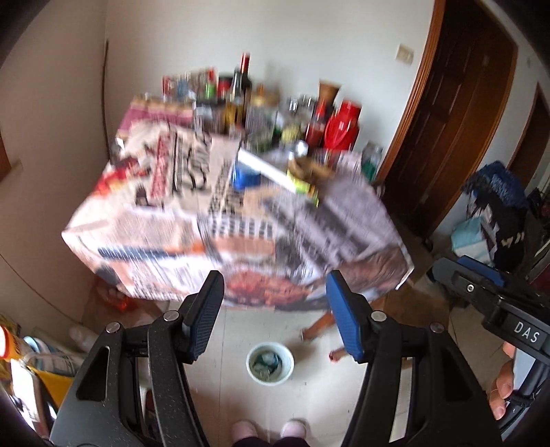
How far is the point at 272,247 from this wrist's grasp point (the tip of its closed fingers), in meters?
0.24

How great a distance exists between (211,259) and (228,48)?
0.82 metres

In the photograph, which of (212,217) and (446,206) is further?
(446,206)

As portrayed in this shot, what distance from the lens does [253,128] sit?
0.62 m

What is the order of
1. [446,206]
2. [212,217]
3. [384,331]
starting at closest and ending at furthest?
[384,331]
[212,217]
[446,206]

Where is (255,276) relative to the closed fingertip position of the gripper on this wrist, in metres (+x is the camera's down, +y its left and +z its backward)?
(0.058, 0.033, -0.216)

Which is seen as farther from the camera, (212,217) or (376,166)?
(376,166)

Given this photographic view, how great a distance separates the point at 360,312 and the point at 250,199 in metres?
0.39

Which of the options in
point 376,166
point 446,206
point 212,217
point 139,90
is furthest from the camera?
point 446,206

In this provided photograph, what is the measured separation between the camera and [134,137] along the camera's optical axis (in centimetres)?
48.6

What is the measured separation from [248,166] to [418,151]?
1.76 m

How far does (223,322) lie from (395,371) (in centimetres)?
98.5

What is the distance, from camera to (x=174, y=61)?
630mm

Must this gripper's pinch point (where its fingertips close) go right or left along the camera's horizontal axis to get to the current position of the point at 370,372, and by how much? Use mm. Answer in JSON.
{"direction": "right", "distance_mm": 30}

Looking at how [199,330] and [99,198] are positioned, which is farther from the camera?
[99,198]

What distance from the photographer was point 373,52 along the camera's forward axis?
0.62 metres

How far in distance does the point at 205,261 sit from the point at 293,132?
49.5 centimetres

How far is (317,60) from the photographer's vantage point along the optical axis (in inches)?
26.60

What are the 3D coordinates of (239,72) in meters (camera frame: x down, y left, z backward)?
(-0.488, 0.118, -0.561)

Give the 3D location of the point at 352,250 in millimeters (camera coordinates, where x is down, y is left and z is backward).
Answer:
(55, -148, -387)

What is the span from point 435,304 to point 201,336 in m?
0.90

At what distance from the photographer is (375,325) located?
0.07 metres

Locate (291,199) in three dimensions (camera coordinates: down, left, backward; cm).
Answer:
(-4.8, -3.5, -46.7)

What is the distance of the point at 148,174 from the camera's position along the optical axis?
45.7 cm

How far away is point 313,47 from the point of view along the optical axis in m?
0.64

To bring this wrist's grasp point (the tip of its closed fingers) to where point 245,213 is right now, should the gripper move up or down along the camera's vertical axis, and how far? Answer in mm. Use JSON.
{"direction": "up", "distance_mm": 51}

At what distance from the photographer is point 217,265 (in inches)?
12.98
